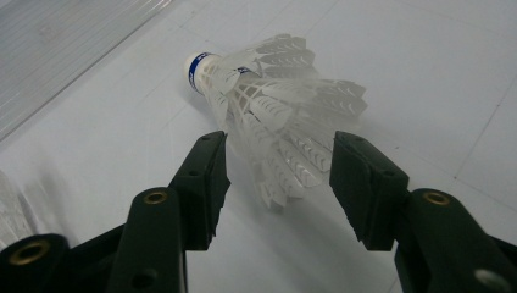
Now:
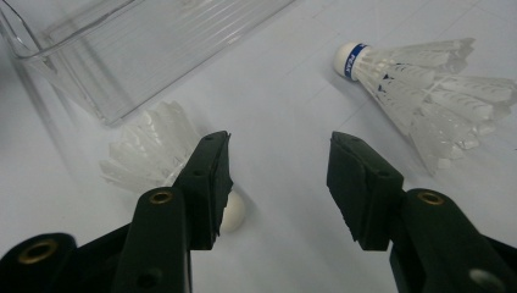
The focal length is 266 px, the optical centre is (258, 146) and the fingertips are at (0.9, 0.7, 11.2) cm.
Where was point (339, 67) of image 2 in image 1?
[189, 83]
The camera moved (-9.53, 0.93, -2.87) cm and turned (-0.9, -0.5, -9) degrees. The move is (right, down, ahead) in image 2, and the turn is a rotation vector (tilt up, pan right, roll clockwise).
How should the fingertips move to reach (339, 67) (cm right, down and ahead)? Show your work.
In image 1: (189, 83)
Lens distortion: small
Without the rotation = (189, 83) rotated by (0.9, 0.5, 9) degrees = (202, 69)
Shift in x = 202 - 339 = -137 px
Pixels from centre = 202 - 258 = -56 px
Depth = (focal length * move right - pixels from centre * move ahead) / shift = (266 * (-9.53) - (-56) * (-2.87)) / (-137) = (-2534.98 - 160.72) / (-137) = -2695.7 / (-137) = 19.7 cm
Right of the camera = (x - centre x) * depth / focal length = (339 - 258) * 19.7 / 266 = 6.0 cm
Down from the camera = (y - centre y) * depth / focal length = (67 - 146) * 19.7 / 266 = -5.9 cm
Offset = (right, down, depth) - fingertips = (6.0, -5.9, 19.7) - (0.9, 0.7, 11.2) = (5.1, -6.6, 8.5) cm
Between the fingers? no
